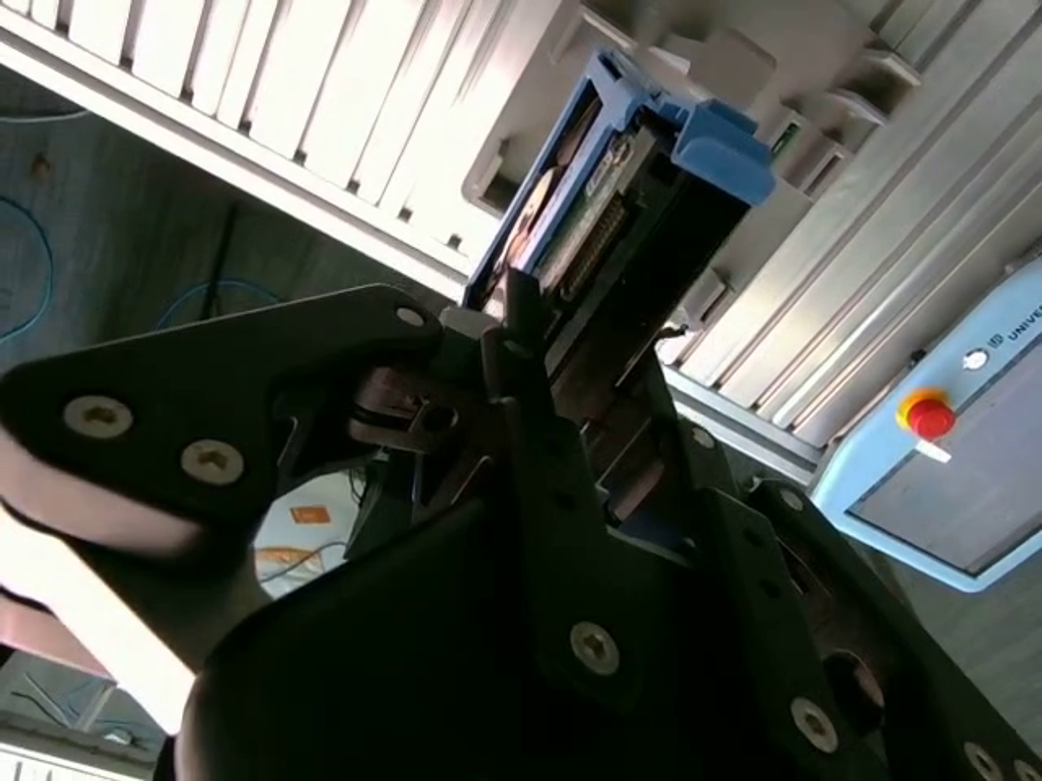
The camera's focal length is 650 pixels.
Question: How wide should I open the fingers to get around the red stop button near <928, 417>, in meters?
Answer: Approx. 0.04 m

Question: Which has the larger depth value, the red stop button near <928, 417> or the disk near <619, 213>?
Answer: The red stop button

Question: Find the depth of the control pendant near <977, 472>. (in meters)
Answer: Approx. 0.52 m

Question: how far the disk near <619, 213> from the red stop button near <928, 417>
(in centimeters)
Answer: Approx. 43 cm

